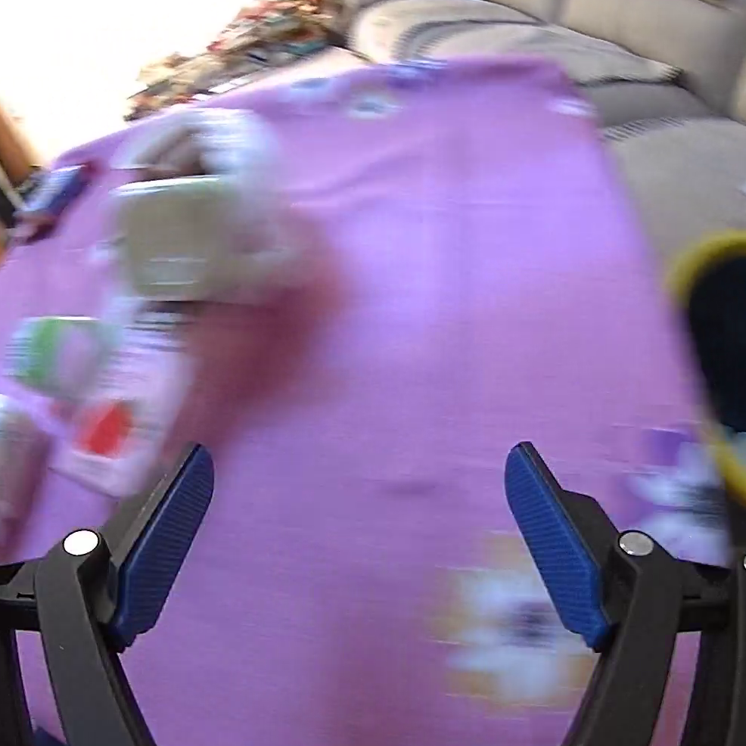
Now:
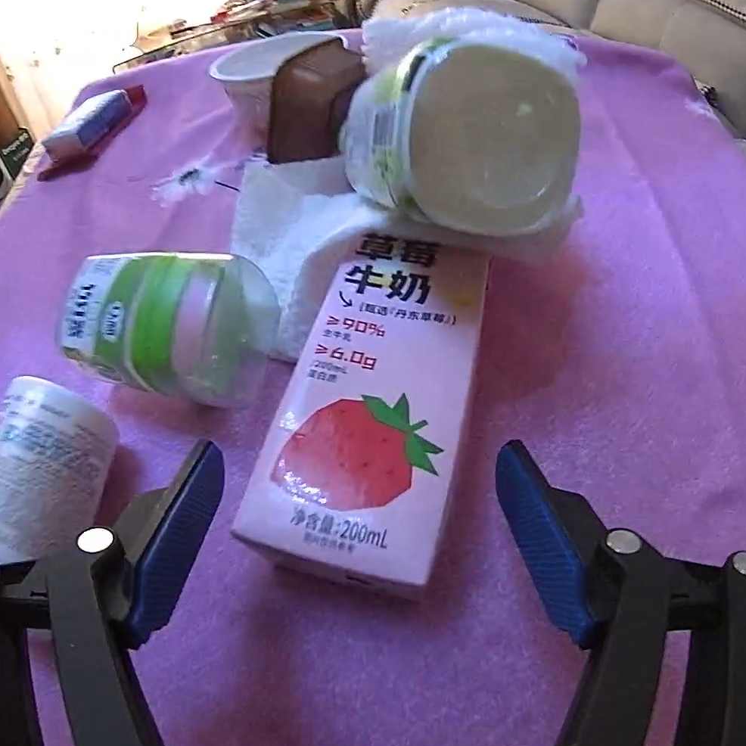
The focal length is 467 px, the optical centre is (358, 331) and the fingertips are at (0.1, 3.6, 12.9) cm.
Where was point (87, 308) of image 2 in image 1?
[25, 352]
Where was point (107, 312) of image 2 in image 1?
[34, 356]
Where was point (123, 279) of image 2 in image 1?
[39, 335]
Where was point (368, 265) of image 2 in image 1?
[144, 317]
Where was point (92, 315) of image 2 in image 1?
[28, 358]
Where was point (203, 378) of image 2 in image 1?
[74, 392]
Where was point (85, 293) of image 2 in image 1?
[24, 343]
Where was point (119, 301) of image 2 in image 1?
[39, 349]
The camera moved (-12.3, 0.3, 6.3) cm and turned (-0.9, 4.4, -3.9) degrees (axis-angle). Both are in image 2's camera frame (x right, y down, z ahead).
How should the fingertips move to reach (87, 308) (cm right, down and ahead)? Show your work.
In image 1: (25, 352)
Lens distortion: too large to triangulate
Estimated depth ~ 14.0 cm
Right of the camera ~ -9.3 cm
Down from the camera ~ -0.8 cm
From the fingertips = (right, down, depth) - fingertips = (-9.3, -0.8, 14.0) - (0.1, 3.6, 12.9) = (-9.4, -4.4, 1.1) cm
Would closing now pinch that exact spot? no
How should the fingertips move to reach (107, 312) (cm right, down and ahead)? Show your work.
In image 1: (34, 356)
Lens distortion: too large to triangulate
Estimated depth ~ 13.7 cm
Right of the camera ~ -8.2 cm
Down from the camera ~ -0.6 cm
From the fingertips = (right, down, depth) - fingertips = (-8.2, -0.6, 13.7) - (0.1, 3.6, 12.9) = (-8.3, -4.2, 0.8) cm
Would closing now pinch that exact spot? no
